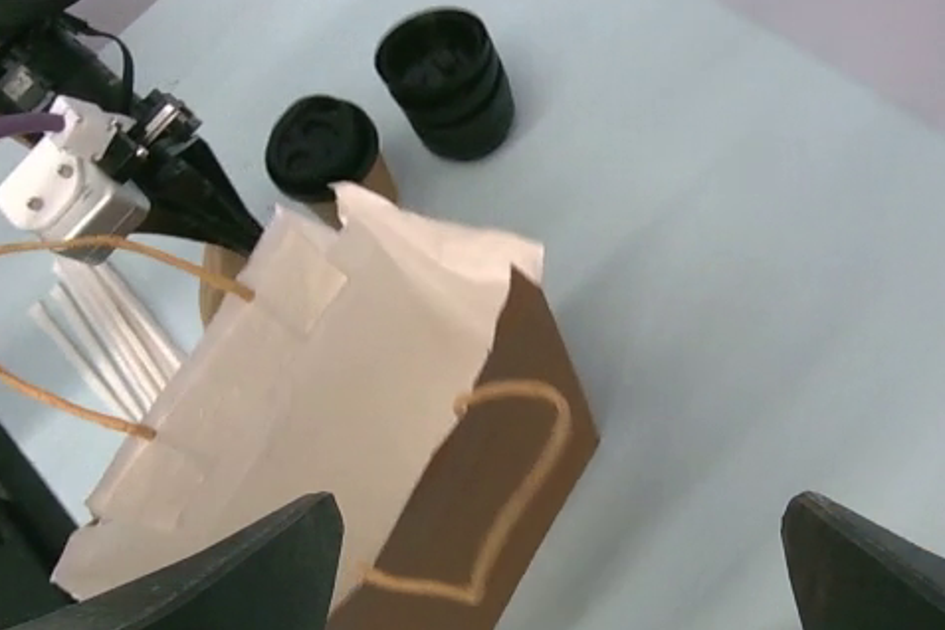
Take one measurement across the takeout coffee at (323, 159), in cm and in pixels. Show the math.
Physical size ≈ 8.2 cm
Opposite edges: (274, 179), (377, 138)
Size in pixels = √((377 - 274)² + (179 - 138)²) = 111 px
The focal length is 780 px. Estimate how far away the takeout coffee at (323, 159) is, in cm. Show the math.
Distance from the camera = focal length · physical size / size in pixels = 780 · 8.2 / 111 = 57.6 cm
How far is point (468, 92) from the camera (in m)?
0.592
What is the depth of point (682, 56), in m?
0.673
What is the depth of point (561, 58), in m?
0.693
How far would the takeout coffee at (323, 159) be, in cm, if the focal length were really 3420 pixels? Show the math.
Distance from the camera = focal length · physical size / size in pixels = 3420 · 8.2 / 111 = 252.6 cm
